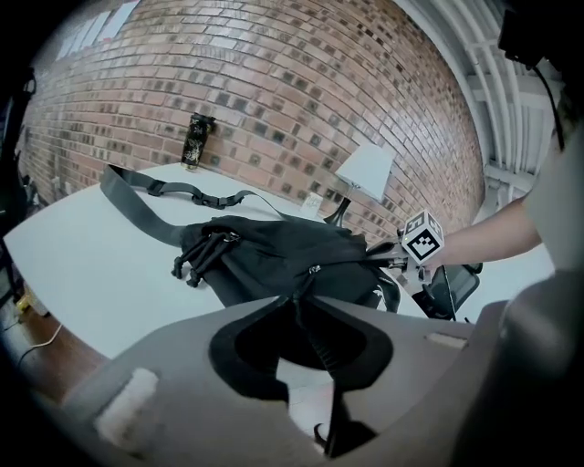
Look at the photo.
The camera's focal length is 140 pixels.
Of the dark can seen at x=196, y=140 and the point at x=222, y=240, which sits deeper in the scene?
The dark can seen at x=196, y=140

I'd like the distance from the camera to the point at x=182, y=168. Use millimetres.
~380 millimetres

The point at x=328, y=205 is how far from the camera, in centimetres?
~67.2 centimetres

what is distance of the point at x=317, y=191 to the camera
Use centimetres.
~62.6 centimetres

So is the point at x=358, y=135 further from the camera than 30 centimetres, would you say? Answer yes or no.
Yes

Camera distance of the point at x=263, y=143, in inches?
~19.1 inches

